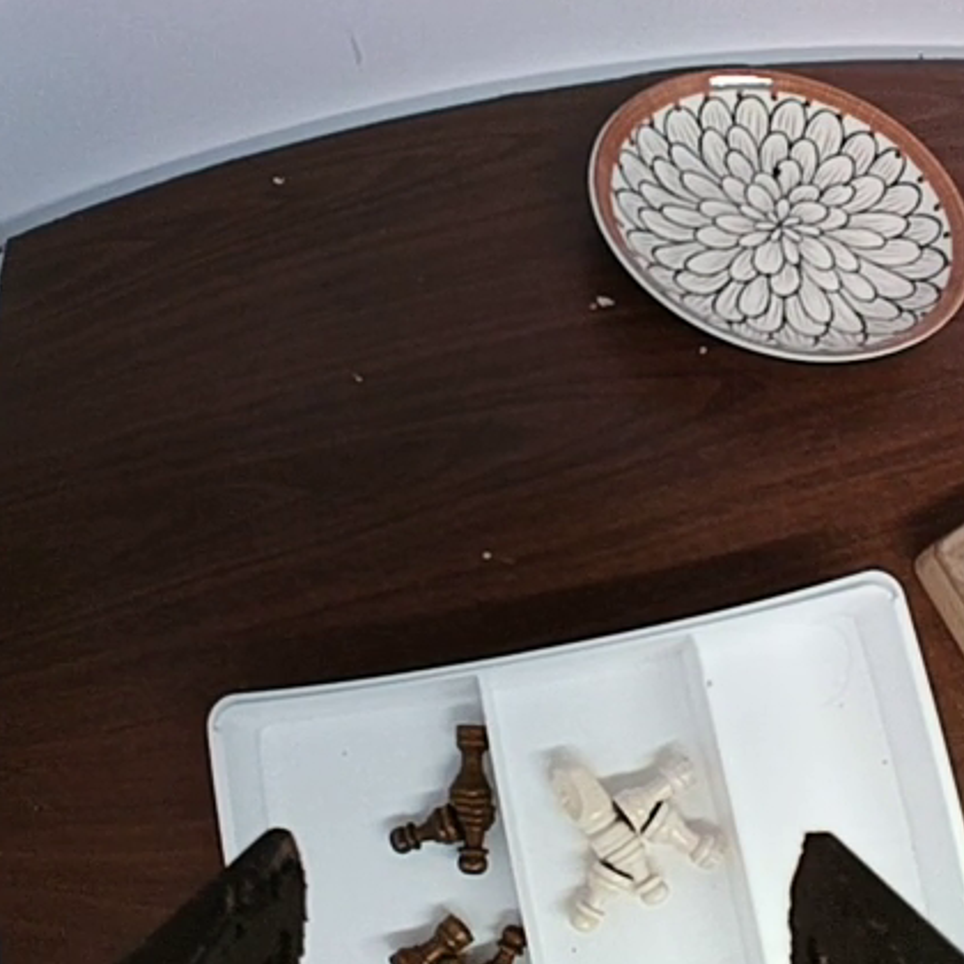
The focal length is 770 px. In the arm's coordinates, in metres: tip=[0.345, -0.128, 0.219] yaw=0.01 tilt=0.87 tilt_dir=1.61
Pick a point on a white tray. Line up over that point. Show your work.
White tray: at (820, 685)
Spot straight below the gripper: (564, 842)
Gap right in the image: about 0.107 m
Gap up in the image: about 0.060 m
Image right, in the arm's axes = (cos(yaw), sin(yaw)) = (cos(0.01), sin(0.01)) = (1.000, 0.010)
Image up, in the arm's axes = (-sin(yaw), cos(yaw)) = (-0.010, 1.000)
Move = gap right * image right + gap up * image up = 0.107 * (1.000, 0.010) + 0.060 * (-0.010, 1.000) = (0.106, 0.061) m
Goal = tip + move = (0.345, -0.128) + (0.106, 0.061) = (0.451, -0.067) m
Length of the move = sqrt(0.106^2 + 0.061^2) = 0.122 m
Lined up already (within 0.02 m)? 0.122 >= 0.02, so no
